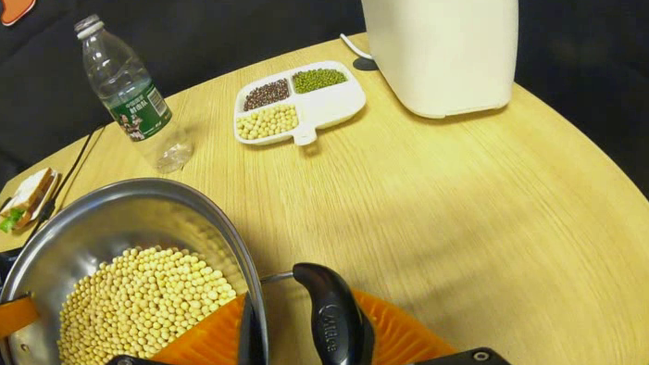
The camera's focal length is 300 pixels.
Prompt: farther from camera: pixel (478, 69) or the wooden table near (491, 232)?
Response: Pixel (478, 69).

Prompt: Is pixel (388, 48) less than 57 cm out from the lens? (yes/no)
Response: Yes.

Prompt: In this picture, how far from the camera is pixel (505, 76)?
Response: 23.2 cm.

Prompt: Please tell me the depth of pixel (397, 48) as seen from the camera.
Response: 24.7 cm.

